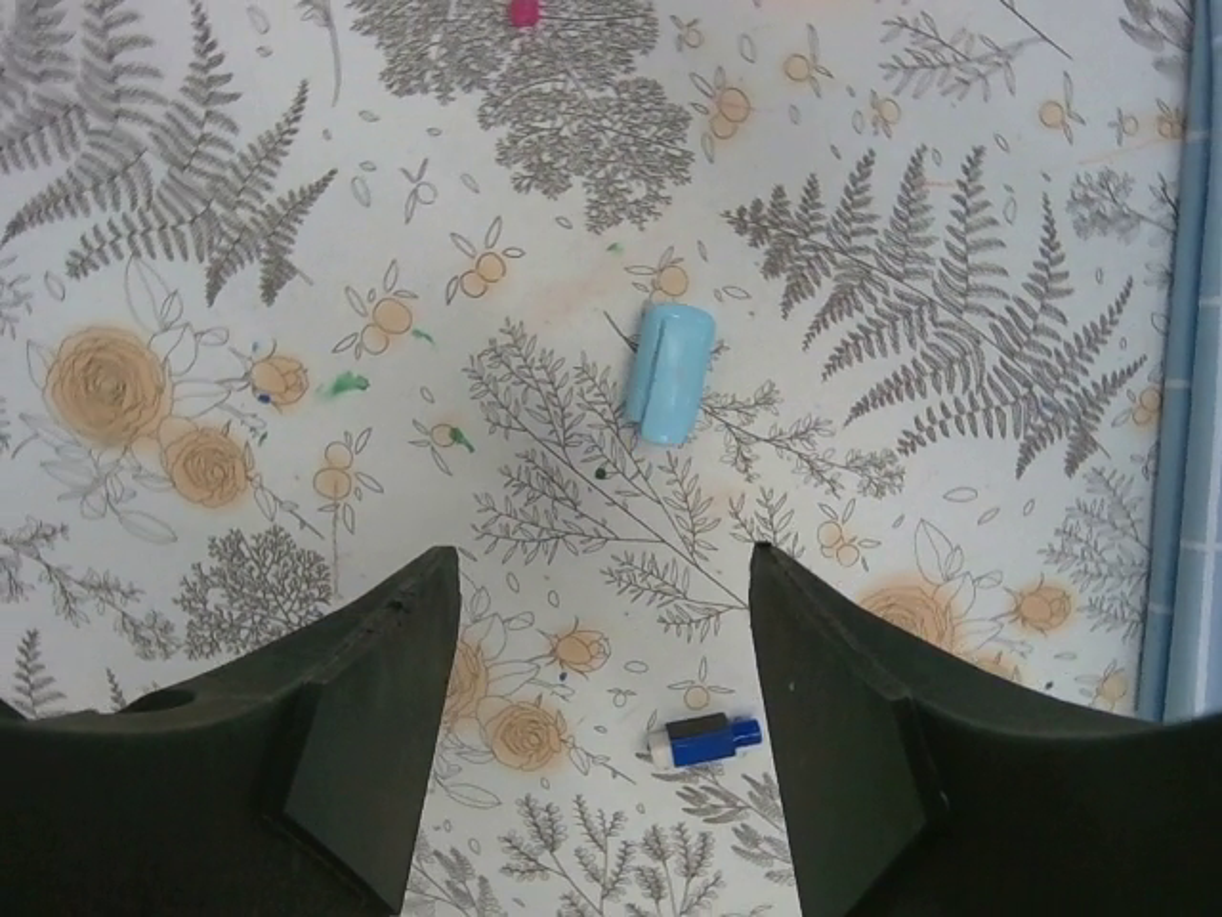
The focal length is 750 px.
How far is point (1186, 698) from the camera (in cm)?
26.1
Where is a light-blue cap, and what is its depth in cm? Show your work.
Pixel: (676, 333)
Opposite edges: (654, 441), (683, 307)
Size in pixels = √((683 − 654)² + (441 − 307)²) = 137 px
Real size ≈ 4.4 cm
Depth = focal length × real size ÷ size in pixels = 750 × 4.4 ÷ 137 = 24.1 cm
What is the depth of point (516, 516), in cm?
26.2
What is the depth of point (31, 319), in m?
0.244
